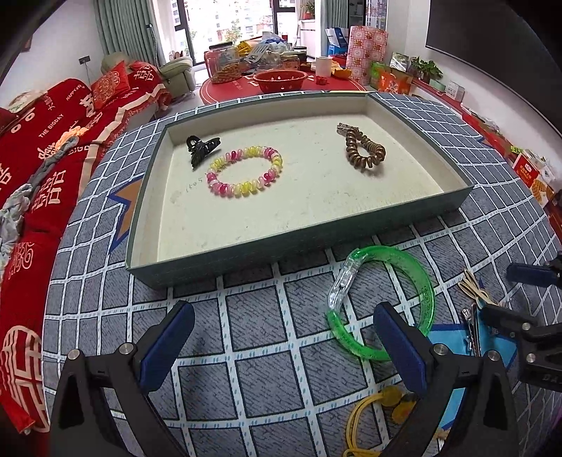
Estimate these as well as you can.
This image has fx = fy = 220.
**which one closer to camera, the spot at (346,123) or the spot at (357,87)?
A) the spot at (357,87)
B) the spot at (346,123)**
B) the spot at (346,123)

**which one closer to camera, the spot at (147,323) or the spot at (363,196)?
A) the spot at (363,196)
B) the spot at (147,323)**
B) the spot at (147,323)

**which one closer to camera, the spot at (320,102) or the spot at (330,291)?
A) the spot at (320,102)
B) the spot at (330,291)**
B) the spot at (330,291)

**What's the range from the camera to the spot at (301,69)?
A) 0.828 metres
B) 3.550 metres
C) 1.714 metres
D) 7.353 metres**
A) 0.828 metres

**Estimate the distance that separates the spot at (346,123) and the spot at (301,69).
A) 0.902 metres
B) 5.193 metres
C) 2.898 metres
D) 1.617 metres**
A) 0.902 metres

